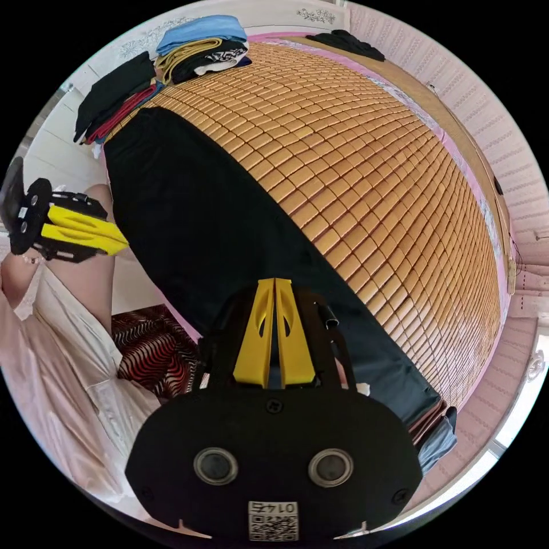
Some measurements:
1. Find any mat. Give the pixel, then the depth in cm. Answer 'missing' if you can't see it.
(372, 171), 23 centimeters
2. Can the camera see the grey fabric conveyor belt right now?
No
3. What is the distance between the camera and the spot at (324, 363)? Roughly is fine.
6 centimeters
